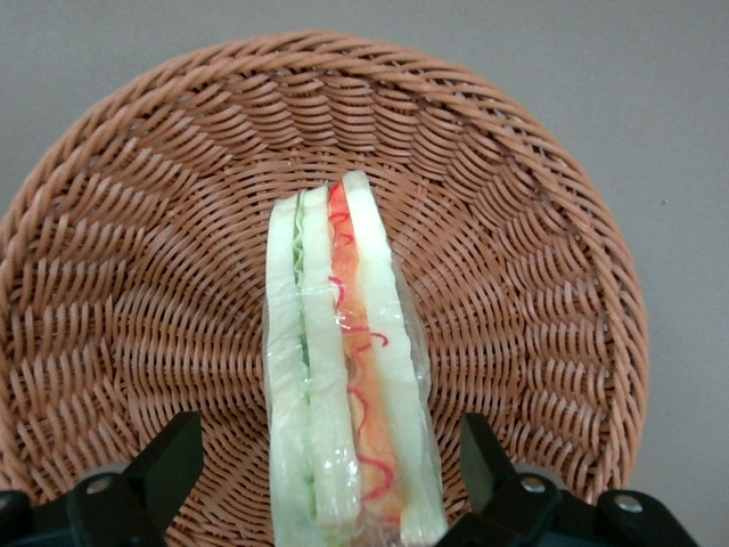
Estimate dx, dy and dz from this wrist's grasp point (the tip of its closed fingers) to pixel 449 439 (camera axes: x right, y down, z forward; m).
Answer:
(0.056, 0.033, 0.071)

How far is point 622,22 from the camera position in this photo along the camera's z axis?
230mm

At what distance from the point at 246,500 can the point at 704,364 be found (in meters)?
0.267

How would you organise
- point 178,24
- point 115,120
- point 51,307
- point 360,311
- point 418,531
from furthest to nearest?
point 178,24 > point 51,307 > point 115,120 > point 360,311 > point 418,531

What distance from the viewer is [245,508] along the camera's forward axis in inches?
9.44

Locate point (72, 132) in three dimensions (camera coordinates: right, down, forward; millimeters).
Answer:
(-121, -60, 180)

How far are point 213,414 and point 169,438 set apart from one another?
0.373 ft

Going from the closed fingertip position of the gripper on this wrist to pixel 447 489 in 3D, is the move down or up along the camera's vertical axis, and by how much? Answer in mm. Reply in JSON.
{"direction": "down", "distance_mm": 62}

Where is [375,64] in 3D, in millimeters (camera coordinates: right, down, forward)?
(3, -87, 178)

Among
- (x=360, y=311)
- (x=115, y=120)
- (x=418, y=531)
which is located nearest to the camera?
(x=418, y=531)

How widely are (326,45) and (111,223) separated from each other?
0.430ft

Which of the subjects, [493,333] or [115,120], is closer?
[115,120]

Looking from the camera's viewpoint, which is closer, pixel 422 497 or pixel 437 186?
pixel 422 497

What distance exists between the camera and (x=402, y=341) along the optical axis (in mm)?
144

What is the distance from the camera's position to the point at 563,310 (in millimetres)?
206

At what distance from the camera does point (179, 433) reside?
0.132 metres

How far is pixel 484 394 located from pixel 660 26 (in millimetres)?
214

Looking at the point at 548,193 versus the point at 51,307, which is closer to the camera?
the point at 548,193

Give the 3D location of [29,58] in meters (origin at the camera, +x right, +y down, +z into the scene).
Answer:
(-0.177, -0.116, 0.231)

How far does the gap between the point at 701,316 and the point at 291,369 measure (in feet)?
0.772

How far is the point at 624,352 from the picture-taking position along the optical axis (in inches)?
7.18

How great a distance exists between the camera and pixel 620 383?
0.185 meters

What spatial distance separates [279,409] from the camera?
0.136 m

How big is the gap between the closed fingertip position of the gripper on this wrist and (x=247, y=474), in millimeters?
107

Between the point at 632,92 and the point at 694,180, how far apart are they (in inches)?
2.30

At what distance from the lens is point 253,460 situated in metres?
0.239

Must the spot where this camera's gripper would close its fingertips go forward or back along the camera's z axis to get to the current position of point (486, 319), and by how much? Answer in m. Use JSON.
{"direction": "forward", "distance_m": 0.064}
